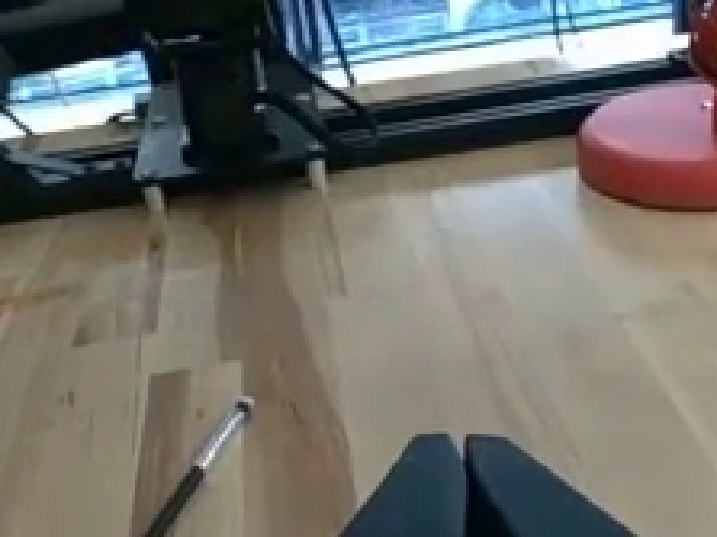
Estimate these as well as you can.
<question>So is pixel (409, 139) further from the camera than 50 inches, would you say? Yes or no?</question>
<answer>No</answer>
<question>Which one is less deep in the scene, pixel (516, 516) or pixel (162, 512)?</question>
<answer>Pixel (516, 516)</answer>
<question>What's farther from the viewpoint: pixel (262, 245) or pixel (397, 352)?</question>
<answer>Pixel (262, 245)</answer>
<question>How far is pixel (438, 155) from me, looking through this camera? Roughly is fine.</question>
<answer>Approx. 28 inches</answer>
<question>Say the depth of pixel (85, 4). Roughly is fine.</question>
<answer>Approx. 38 inches</answer>
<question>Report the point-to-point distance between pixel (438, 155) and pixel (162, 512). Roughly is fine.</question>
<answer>Approx. 15 inches</answer>
